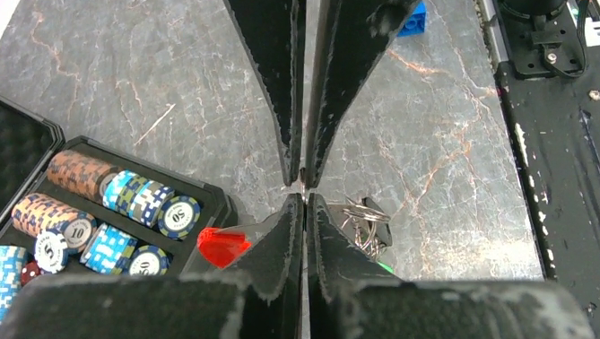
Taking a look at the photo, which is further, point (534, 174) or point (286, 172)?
point (534, 174)

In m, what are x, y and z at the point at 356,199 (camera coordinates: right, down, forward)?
(0.055, 0.029, 0.376)

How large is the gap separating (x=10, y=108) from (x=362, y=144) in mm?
371

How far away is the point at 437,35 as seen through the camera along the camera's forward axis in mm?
437

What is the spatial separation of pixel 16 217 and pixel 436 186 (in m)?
0.40

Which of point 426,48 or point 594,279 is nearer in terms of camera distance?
point 594,279

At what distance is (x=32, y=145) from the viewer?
421 millimetres

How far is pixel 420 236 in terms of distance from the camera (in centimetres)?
34.9

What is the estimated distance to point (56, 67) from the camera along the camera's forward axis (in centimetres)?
55.6

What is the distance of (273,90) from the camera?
0.345ft

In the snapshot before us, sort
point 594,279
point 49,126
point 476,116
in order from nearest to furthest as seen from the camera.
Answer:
point 594,279 → point 476,116 → point 49,126

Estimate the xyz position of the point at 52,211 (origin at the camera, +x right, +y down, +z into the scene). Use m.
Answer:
(-0.226, 0.038, 0.361)

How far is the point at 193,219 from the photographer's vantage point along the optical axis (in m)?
0.35

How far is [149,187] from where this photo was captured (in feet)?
1.16

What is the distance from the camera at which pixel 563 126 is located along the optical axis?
0.36m

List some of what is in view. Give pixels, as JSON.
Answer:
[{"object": "thin metal keyring", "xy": [362, 218]}]

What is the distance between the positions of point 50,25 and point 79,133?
0.778 ft

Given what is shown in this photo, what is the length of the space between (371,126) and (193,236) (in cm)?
20.8
